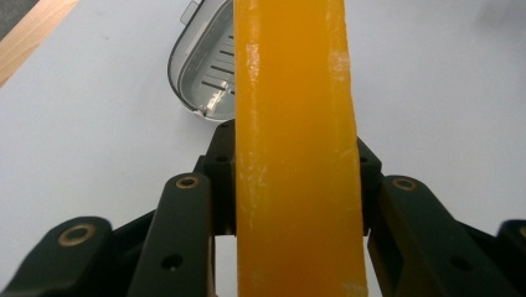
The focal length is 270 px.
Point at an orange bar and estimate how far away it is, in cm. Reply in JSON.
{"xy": [300, 248], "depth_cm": 7.1}
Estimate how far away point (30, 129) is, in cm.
25.7
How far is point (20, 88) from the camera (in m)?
0.27
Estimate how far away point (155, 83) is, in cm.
26.5
